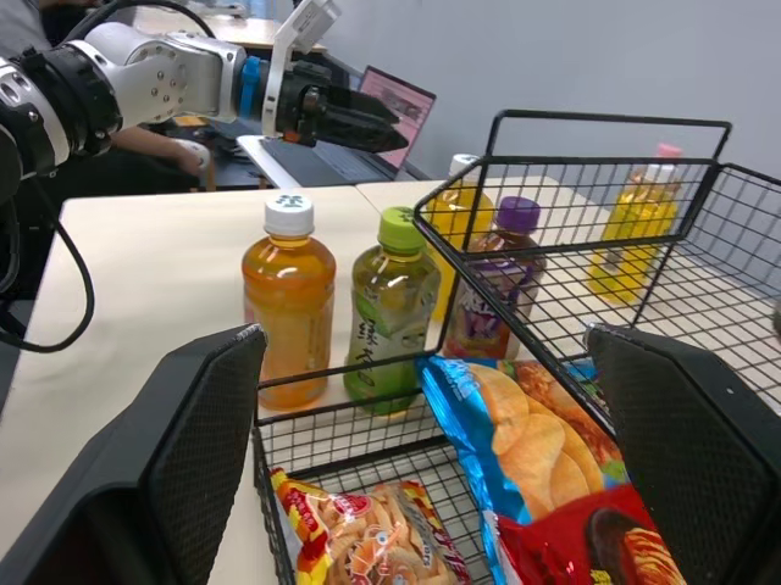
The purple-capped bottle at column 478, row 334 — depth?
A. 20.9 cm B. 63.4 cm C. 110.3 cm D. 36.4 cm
D. 36.4 cm
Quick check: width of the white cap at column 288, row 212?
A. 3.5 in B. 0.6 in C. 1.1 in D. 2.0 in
C. 1.1 in
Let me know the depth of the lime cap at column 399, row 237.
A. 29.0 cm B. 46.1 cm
A. 29.0 cm
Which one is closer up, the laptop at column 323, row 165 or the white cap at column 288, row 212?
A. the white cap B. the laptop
A. the white cap
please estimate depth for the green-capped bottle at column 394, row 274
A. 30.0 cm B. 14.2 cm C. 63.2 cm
A. 30.0 cm
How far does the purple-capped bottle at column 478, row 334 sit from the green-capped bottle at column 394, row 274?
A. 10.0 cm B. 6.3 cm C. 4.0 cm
A. 10.0 cm
